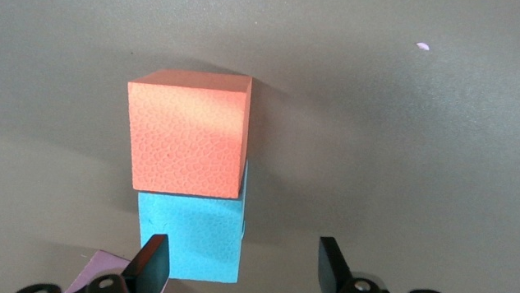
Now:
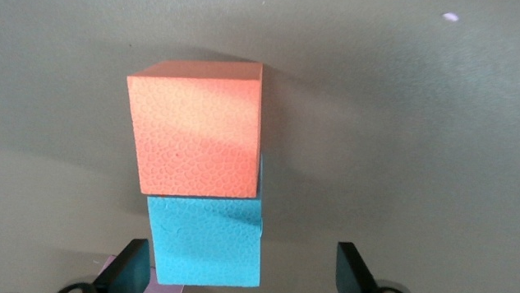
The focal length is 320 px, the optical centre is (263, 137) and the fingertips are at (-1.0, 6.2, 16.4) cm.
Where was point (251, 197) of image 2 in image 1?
[234, 197]
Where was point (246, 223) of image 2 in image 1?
[227, 222]
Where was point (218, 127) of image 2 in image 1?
[207, 133]
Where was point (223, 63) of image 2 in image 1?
[216, 75]
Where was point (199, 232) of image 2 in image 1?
[183, 228]
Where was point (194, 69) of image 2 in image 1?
[189, 79]
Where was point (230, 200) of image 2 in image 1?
[214, 199]
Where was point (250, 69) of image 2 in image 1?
[240, 82]
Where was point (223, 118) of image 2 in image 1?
[211, 124]
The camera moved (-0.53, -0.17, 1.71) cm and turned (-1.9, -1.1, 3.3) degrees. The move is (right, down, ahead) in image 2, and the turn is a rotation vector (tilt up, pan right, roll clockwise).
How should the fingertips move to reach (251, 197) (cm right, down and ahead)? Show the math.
In image 1: (234, 197)
Lens distortion: small, but there's too little parallax to triangulate reliably
Estimated depth ≈ 16.3 cm
Right of the camera = (x - centre x) × depth / focal length = (251 - 263) × 16.3 / 320 = -0.6 cm
Down from the camera = (y - centre y) × depth / focal length = (197 - 137) × 16.3 / 320 = 3.1 cm
Offset = (right, down, depth) - fingertips = (-0.6, 3.1, 16.3) - (-1.0, 6.2, 16.4) = (0.4, -3.1, -0.1) cm
Would the fingertips close on that exact spot? no
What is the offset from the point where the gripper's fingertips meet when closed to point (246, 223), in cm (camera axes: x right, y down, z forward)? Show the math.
In image 1: (227, 222)
Lens distortion: small
With the camera's turn undone = (227, 222) rotated by (1.9, 1.1, -3.3) degrees = (238, 212)
Shift in y = 212 - 223 = -11 px
Pixels from centre = 212 - 137 = 75 px
Depth = (focal length × move down - pixels from centre × move ahead) / shift = (320 × (-0.17) - 75 × 1.71) / (-11) = (-54.4 - 128.25) / (-11) = -182.65 / (-11) = 16.6 cm
Right of the camera = (x - centre x) × depth / focal length = (246 - 263) × 16.6 / 320 = -0.9 cm
Down from the camera = (y - centre y) × depth / focal length = (223 - 137) × 16.6 / 320 = 4.5 cm
Offset = (right, down, depth) - fingertips = (-0.9, 4.5, 16.6) - (-1.0, 6.2, 16.4) = (0.1, -1.7, 0.2) cm
Would the fingertips close on that exact spot? maybe
